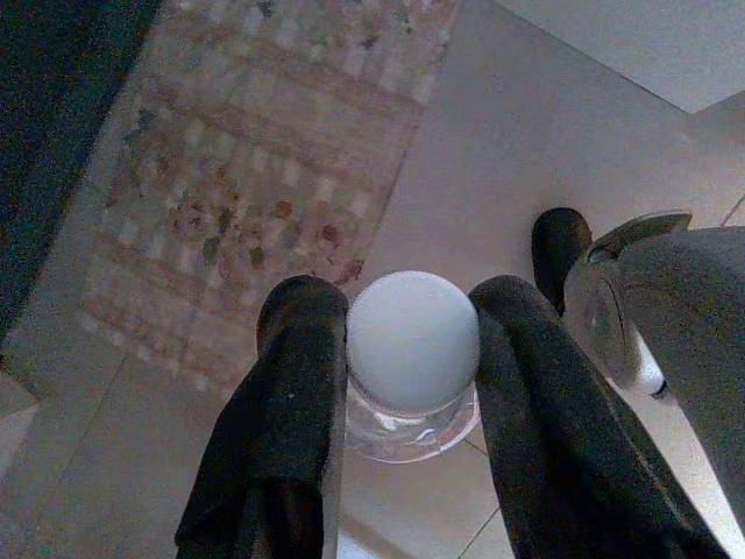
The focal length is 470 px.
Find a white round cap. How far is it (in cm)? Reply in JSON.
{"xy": [412, 344], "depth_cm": 8.7}
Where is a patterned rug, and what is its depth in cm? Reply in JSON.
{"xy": [243, 175], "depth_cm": 67.6}
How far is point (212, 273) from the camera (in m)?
0.704
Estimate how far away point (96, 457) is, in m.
0.800
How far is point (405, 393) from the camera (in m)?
0.085
